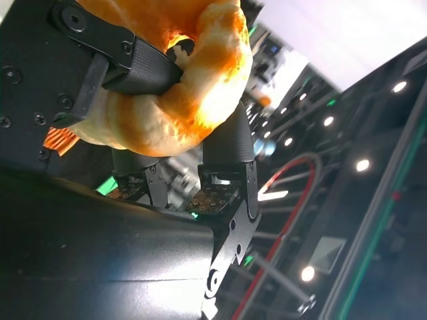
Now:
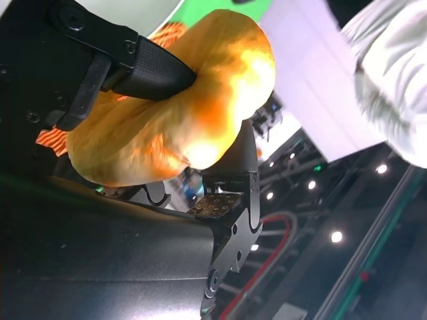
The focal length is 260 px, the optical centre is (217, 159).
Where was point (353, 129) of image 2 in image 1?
[362, 49]
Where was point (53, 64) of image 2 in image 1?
on the gripper
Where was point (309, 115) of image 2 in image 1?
[312, 47]
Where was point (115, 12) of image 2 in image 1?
out of view
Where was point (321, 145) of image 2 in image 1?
[330, 75]
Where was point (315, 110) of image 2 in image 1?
[317, 40]
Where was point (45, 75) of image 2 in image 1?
on the gripper
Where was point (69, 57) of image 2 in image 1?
on the gripper
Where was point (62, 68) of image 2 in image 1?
on the gripper
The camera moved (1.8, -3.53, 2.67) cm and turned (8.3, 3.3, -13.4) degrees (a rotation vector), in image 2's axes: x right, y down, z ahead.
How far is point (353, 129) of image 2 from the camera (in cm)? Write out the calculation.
Match in image 1: (362, 49)
Lens distortion: small
Corrected for the turn = (362, 49) rotated by (-8.3, -3.3, 13.4) degrees = (354, 125)
Parallax in y = 125 − 129 = -4 px, too small to triangulate
Estimated depth ≈ 214.5 cm
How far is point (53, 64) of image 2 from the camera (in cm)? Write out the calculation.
Match in image 1: it moves with the camera, so can't triangulate
Estimated depth ≈ 6.1 cm
